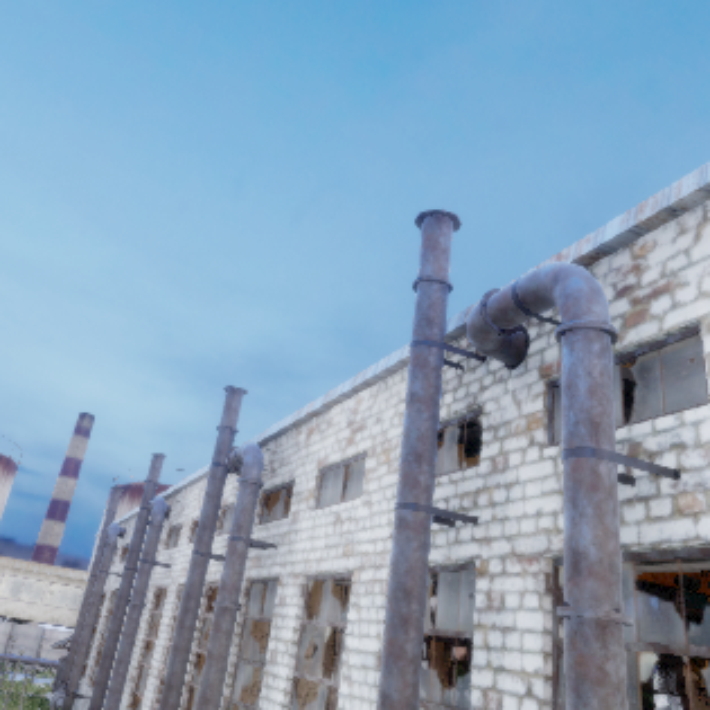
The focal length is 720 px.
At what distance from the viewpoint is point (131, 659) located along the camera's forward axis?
3374 centimetres

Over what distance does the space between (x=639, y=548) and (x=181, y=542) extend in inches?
997

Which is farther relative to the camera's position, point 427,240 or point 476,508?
point 427,240

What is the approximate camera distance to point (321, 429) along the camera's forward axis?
1958cm

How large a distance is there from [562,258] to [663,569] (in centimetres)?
450

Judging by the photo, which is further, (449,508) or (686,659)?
(686,659)

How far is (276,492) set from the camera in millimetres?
22251

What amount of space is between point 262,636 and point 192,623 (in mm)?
2229

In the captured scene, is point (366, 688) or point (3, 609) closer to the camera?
point (366, 688)

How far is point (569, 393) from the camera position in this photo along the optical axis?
343 inches

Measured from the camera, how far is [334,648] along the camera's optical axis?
5562 cm

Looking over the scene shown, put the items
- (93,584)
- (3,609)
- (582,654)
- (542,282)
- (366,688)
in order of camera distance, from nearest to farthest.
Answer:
(582,654) → (542,282) → (366,688) → (93,584) → (3,609)

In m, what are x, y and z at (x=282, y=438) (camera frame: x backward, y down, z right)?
(-22.40, 2.42, -2.26)

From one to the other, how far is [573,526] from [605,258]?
4347mm

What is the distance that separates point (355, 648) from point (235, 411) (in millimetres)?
11763

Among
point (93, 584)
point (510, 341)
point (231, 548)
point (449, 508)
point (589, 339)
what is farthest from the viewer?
point (93, 584)

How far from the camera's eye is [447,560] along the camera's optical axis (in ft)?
41.1

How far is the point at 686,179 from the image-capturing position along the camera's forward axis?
30.3ft

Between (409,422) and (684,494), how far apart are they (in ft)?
15.5

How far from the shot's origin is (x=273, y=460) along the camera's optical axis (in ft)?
74.2

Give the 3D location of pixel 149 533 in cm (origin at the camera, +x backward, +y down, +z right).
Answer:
(-3194, 750, -895)

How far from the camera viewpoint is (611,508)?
814cm

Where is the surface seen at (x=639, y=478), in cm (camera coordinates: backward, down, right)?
(-915, 144, 342)
